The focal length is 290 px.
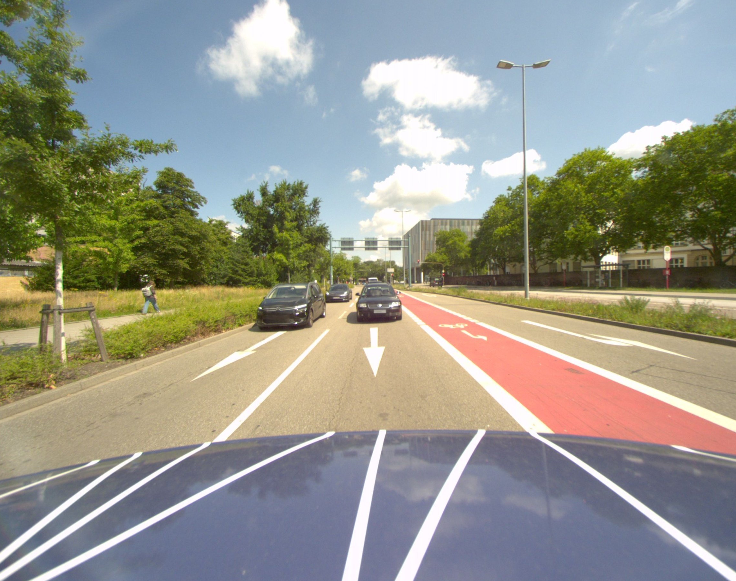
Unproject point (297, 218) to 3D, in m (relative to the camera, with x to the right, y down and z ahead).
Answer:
(-10.75, -11.28, 45.93)

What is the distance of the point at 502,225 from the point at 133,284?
48.2 metres

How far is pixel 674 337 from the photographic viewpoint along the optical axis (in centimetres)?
616

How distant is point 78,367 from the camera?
6.11 metres

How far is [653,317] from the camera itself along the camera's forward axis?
7.61 m

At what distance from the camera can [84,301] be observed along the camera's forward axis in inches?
620

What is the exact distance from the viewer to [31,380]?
457cm

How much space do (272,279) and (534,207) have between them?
3734 cm

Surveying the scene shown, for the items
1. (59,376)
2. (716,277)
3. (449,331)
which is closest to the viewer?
(59,376)

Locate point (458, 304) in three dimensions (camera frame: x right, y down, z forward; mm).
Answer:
(5396, 843, 17164)

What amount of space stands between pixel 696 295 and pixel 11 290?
1862 inches

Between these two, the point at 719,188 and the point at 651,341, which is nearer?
the point at 651,341

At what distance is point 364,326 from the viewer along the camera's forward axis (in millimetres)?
10906

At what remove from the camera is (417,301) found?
21.5 meters

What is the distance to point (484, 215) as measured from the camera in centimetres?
5629

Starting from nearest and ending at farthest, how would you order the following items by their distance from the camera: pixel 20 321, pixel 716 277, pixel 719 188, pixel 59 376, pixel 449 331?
pixel 59 376
pixel 449 331
pixel 20 321
pixel 716 277
pixel 719 188

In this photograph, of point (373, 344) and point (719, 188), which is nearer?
point (373, 344)

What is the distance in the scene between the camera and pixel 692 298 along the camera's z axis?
56.8ft

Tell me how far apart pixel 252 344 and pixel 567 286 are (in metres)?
39.4

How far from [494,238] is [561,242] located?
31.9ft

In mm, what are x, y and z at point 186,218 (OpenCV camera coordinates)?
(-15087, -6021, 25217)

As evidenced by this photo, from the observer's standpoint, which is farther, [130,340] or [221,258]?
[221,258]

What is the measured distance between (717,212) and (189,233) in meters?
43.4
